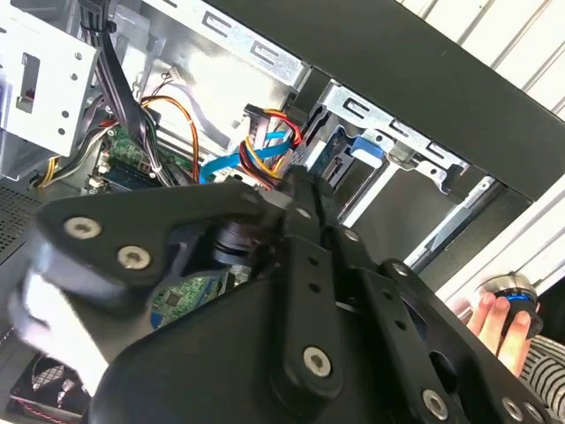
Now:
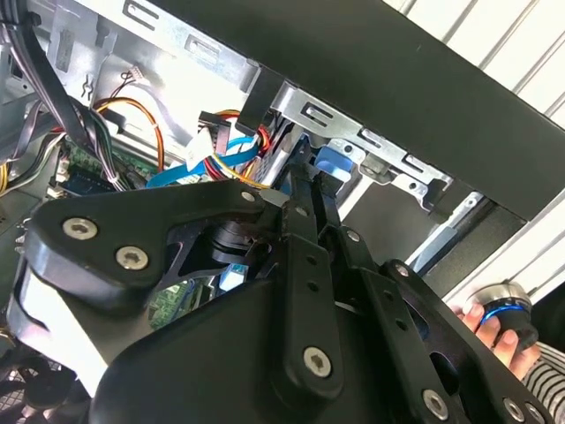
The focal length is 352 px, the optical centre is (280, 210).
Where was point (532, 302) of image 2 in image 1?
[538, 293]
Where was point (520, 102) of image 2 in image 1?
[528, 100]
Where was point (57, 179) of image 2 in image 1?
[100, 170]
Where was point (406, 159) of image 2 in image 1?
[430, 147]
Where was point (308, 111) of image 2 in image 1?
[349, 105]
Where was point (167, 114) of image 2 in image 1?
[199, 111]
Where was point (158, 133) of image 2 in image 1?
[193, 129]
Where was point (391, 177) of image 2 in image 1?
[414, 164]
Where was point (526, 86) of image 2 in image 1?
[534, 85]
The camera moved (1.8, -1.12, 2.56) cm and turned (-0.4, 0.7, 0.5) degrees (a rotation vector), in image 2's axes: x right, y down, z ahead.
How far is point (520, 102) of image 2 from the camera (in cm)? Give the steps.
In image 1: (528, 100)
Lens distortion: small
Without the rotation = (528, 100) rotated by (0.4, -0.7, -0.5) degrees = (521, 96)
Shift in y = 96 - 102 = -6 px, too small to triangulate
Depth by eye ≈ 12.4 cm
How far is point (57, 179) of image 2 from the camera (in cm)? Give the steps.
In image 1: (100, 170)
Lens distortion: small
Without the rotation = (100, 170) rotated by (0.4, -0.7, -0.5) degrees = (94, 169)
Shift in x = 94 - 57 = 37 px
Pixels from centre = 94 - 280 = -186 px
Depth = (focal length × move right - pixels from centre × move ahead) / shift = (352 × 1.8 - (-186) × 2.56) / 37 = (633.6 - (-476.16)) / 37 = 1109.76 / 37 = 30.0 cm
